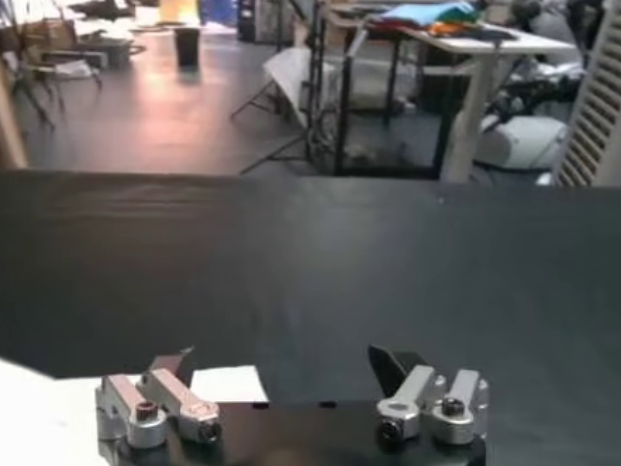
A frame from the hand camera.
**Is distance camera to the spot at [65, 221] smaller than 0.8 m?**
Yes.

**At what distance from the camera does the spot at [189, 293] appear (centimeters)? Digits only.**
34.5

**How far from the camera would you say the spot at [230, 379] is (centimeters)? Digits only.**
27.7

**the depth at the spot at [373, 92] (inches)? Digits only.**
147.4

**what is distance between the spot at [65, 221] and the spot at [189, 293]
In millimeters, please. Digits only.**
172

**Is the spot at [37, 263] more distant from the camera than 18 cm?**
Yes.

